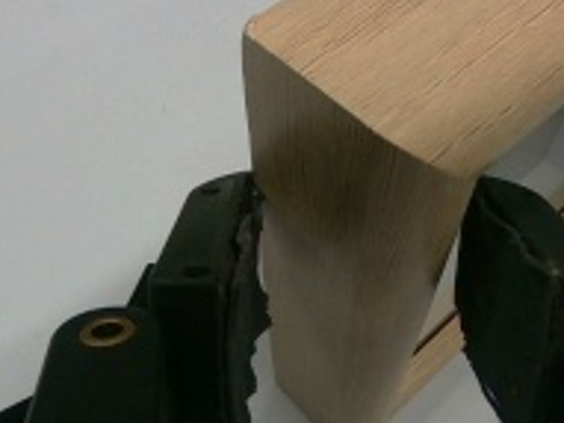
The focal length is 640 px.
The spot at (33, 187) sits 22 centimeters from the camera.
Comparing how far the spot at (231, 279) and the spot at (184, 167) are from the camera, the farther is the spot at (184, 167).
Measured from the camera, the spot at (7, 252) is 20 centimeters away.
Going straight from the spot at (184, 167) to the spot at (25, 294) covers 6 centimeters.
